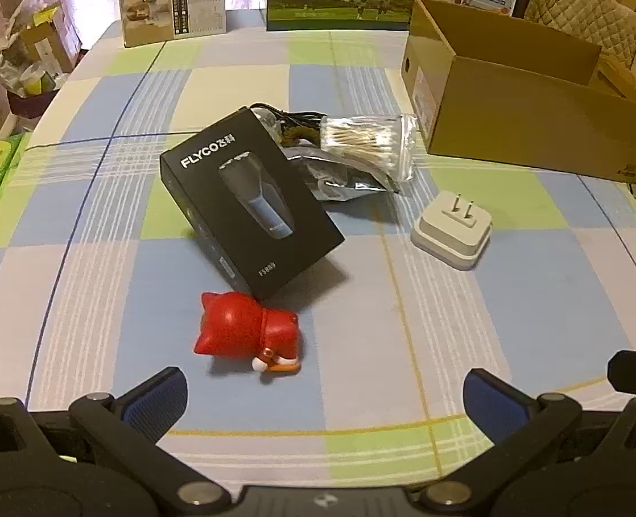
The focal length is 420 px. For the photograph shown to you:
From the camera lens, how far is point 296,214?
304mm

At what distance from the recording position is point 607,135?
42.8 centimetres

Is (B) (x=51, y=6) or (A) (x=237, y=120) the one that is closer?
(A) (x=237, y=120)

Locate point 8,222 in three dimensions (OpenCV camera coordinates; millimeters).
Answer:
(-327, -41, 362)

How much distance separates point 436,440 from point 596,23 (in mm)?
1043

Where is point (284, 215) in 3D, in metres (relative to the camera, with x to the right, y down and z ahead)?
(-0.024, -0.031, 0.302)

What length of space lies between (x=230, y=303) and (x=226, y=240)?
0.141 feet

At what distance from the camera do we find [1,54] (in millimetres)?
836

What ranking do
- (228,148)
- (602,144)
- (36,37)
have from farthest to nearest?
(36,37), (602,144), (228,148)

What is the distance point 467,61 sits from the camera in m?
0.38

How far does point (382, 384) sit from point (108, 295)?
228 mm

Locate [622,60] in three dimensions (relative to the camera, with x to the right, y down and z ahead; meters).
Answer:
(0.795, -0.529, 0.814)

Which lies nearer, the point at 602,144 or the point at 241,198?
the point at 241,198

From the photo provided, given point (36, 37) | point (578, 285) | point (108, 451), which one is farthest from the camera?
point (36, 37)

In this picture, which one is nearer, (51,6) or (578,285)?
(578,285)

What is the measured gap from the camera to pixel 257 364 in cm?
27.1

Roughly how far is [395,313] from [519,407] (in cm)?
23.5

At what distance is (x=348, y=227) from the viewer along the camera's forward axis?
0.39 metres

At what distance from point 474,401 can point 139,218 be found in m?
0.35

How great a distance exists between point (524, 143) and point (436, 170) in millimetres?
120

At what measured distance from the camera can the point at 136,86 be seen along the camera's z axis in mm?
539

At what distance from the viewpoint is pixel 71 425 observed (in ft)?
0.27

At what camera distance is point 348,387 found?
0.941 ft
